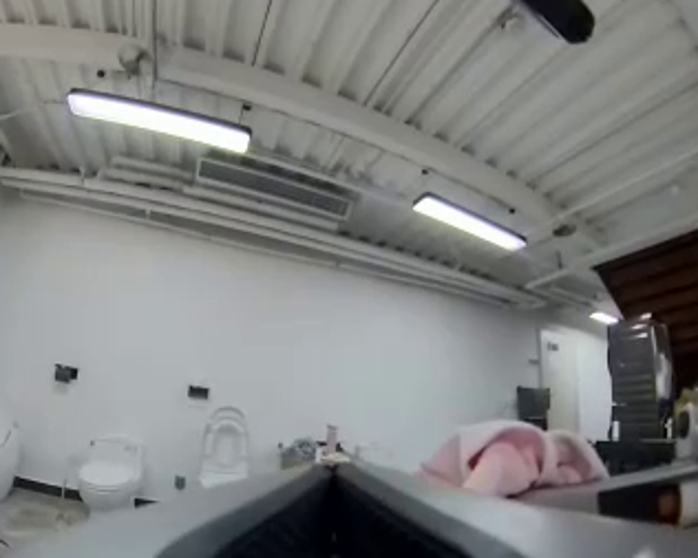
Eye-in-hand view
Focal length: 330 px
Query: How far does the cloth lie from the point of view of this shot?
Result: 0.14 meters.
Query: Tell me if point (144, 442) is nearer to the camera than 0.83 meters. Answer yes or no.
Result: No.
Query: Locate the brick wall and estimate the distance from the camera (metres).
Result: Brick wall not visible.
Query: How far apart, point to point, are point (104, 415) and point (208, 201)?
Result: 1.93 meters.
